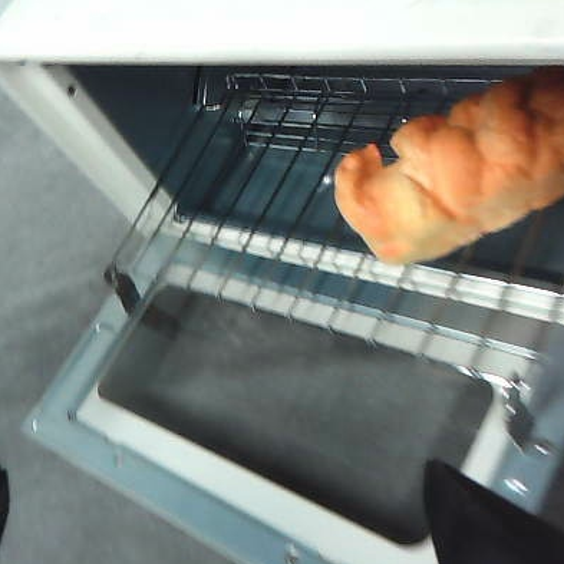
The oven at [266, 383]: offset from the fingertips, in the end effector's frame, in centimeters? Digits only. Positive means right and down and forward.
3.1, 10.5, 25.6
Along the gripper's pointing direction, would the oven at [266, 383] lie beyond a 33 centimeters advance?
no
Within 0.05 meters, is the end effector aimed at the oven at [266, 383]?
no
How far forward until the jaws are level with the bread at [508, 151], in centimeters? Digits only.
15.7
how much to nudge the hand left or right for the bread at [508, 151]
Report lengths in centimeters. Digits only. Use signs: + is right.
11.4
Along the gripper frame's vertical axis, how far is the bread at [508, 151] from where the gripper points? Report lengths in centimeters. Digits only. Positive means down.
-4.5
